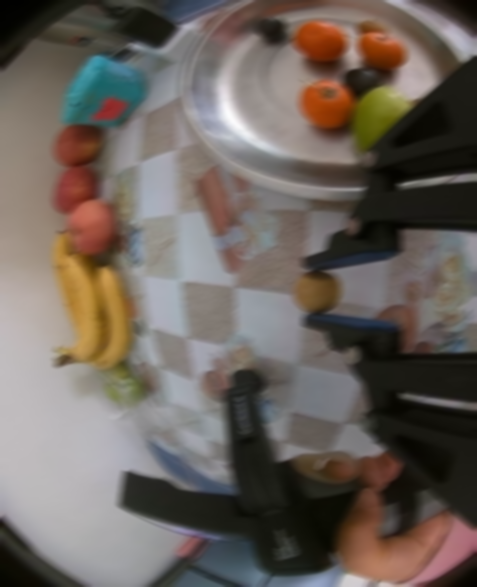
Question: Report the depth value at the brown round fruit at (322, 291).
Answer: 4.4 inches.

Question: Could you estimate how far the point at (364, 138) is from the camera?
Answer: 3.8 inches.

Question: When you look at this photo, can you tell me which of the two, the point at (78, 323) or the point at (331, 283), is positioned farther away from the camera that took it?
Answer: The point at (78, 323).

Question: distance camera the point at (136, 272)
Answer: 9.7 inches.

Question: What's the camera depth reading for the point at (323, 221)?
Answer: 5.8 inches.

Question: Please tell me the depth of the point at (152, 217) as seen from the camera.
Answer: 8.3 inches.

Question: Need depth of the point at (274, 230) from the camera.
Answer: 6.5 inches.

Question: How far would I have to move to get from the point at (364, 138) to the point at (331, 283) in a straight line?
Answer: 3.6 inches.

